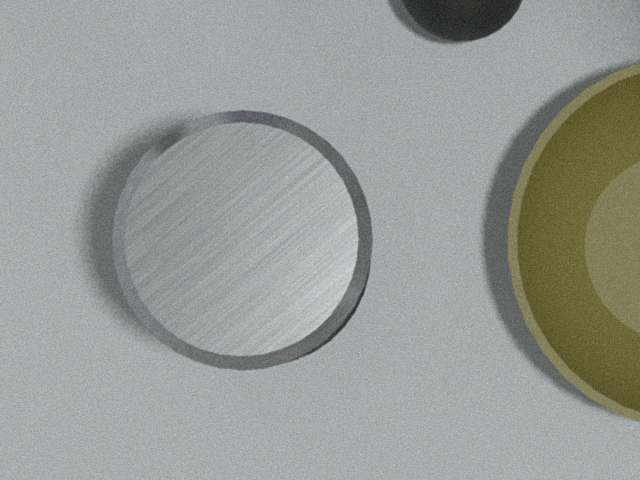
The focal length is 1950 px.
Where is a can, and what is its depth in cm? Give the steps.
Position in the image: (243, 240)
Endpoints: (116, 271), (368, 208)
Size in pixels = sqrt((368 - 116)**2 + (271 - 208)**2) = 260 px
Actual size ~ 7.4 cm
Distance = focal length * actual size / size in pixels = 1950 * 7.4 / 260 = 55.5 cm
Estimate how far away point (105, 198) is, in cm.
66.3
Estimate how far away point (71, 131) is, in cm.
66.5
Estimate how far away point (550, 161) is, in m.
0.634
